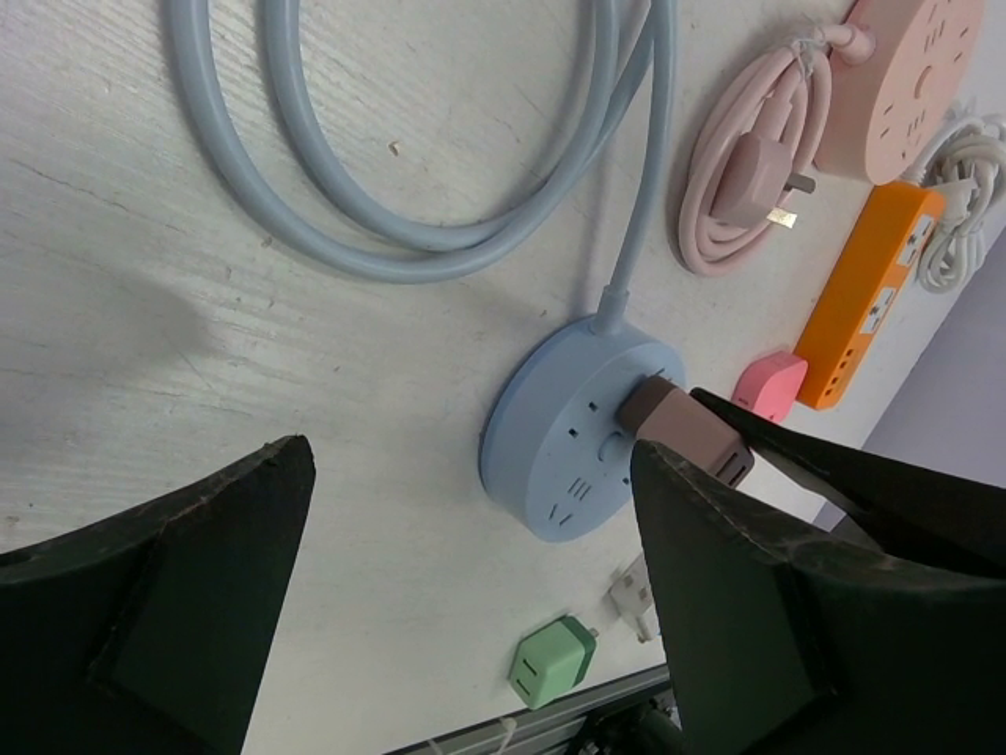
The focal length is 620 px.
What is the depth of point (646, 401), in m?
0.249
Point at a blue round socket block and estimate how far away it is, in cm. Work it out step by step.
Location: (557, 452)
Edges: (527, 526), (619, 330)
Apparent size = sqrt((619 - 527)^2 + (526 - 330)^2) = 217 px
Actual size ≈ 8.9 cm
Depth = focal length * actual size / apparent size = 620 * 8.9 / 217 = 25.4 cm
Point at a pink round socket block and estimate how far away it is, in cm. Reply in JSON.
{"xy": [892, 101], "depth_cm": 28.9}
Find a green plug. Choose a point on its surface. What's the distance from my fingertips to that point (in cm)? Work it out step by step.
Where the fingertips would meet: pixel (468, 452), depth ≈ 14.9 cm
Green plug: pixel (554, 656), depth ≈ 36.4 cm
Ahead = object depth - fingertip depth = 36.4 - 14.9 = 21.5 cm
Right of the fingertips ≈ 4.3 cm
Down from the fingertips ≈ 14.5 cm
Distance = sqrt(ahead^2 + right^2 + down^2) = sqrt(21.5^2 + 4.3^2 + 14.5^2) = 26.3 cm
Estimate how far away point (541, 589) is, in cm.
35.7
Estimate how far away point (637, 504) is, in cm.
14.3
